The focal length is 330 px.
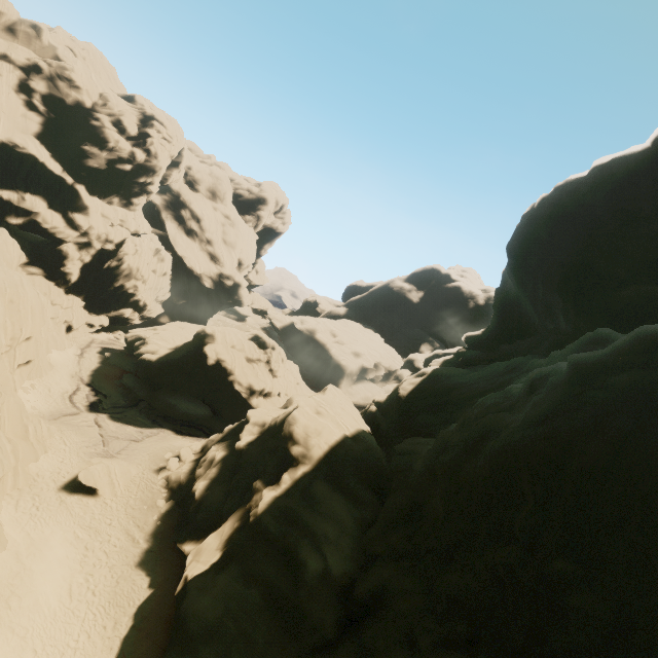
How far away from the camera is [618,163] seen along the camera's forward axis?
30.5 m

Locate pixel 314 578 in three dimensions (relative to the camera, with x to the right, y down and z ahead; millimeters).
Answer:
(-810, 13546, 17875)

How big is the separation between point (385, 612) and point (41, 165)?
62389 mm

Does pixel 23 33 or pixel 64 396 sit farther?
pixel 23 33

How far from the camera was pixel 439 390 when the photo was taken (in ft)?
114

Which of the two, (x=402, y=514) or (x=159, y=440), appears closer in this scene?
(x=402, y=514)

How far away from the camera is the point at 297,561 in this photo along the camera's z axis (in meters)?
18.8

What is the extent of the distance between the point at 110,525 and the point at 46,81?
2373 inches

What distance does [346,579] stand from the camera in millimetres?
18438

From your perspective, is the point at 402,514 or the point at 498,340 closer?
the point at 402,514

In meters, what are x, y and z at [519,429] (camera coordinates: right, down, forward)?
(7.58, 3.98, 13.08)

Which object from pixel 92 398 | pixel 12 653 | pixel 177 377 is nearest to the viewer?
pixel 12 653

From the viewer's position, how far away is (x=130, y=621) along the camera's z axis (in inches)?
708

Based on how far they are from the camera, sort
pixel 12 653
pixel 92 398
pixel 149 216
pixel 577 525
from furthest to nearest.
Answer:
pixel 149 216, pixel 92 398, pixel 12 653, pixel 577 525

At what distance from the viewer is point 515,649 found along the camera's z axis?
12430mm

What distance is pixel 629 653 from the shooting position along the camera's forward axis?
1070 cm

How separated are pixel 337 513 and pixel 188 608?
949cm

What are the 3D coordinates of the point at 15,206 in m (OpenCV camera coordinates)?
(-41.63, -16.34, 43.75)

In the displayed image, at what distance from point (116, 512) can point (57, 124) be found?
5548 centimetres

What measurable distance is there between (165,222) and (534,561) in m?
82.5

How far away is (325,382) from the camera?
71.4 metres

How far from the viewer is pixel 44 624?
16.4 meters

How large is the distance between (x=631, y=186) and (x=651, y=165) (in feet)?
6.80
